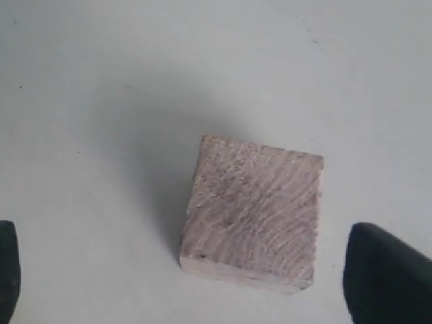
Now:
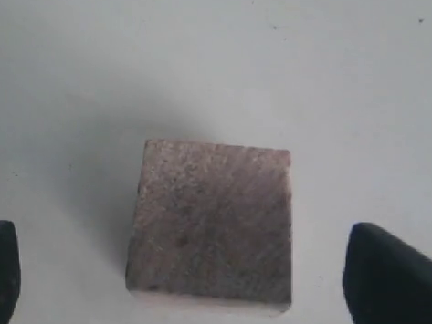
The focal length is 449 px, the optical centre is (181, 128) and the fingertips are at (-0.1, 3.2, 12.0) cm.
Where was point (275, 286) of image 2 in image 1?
[302, 266]
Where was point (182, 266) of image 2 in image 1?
[226, 242]
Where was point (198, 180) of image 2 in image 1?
[245, 173]
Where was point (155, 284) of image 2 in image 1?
[204, 254]
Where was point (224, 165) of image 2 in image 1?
[267, 163]
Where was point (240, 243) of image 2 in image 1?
[276, 229]
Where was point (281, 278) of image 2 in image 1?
[307, 261]
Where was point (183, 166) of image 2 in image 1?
[232, 161]
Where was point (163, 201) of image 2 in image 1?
[214, 188]
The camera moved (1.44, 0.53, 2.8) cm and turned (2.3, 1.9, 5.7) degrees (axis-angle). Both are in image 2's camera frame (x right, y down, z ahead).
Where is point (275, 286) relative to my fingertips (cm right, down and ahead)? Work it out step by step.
Match in image 1: (302, 266)
Lens distortion: small
Without the rotation = (302, 266) rotated by (-2.3, -1.9, -5.7) degrees = (302, 273)
Disparity in x = 302 - 275 = 27 px
Pixels from centre = 302 - 181 = 121 px
Depth = (focal length · move right - pixels from centre · move ahead) / disparity = (449 · 1.44 - 121 · 2.8) / 27 = (646.56 - 338.8) / 27 = 307.76 / 27 = 11.4 cm
Right of the camera = (x - centre x) · depth / focal length = (275 - 181) · 11.4 / 449 = 2.4 cm
Down from the camera = (y - centre y) · depth / focal length = (286 - 128) · 11.4 / 449 = 4.0 cm
Offset = (right, down, depth) - fingertips = (2.4, 4.0, 11.4) - (-0.1, 3.2, 12.0) = (2.5, 0.8, -0.6) cm
Between the fingers? maybe
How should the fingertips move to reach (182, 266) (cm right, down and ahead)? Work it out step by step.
Match in image 1: (226, 242)
Lens distortion: small
Without the rotation = (226, 242) rotated by (-2.3, -1.9, -5.7) degrees = (224, 257)
Disparity in x = 224 - 182 = 42 px
Pixels from centre = 224 - 181 = 43 px
Depth = (focal length · move right - pixels from centre · move ahead) / disparity = (449 · 1.44 - 43 · 2.8) / 42 = (646.56 - 120.4) / 42 = 526.16 / 42 = 12.5 cm
Right of the camera = (x - centre x) · depth / focal length = (182 - 181) · 12.5 / 449 = 0.0 cm
Down from the camera = (y - centre y) · depth / focal length = (266 - 128) · 12.5 / 449 = 3.8 cm
Offset = (right, down, depth) - fingertips = (0.0, 3.8, 12.5) - (-0.1, 3.2, 12.0) = (0.1, 0.6, 0.5) cm
Between the fingers? yes
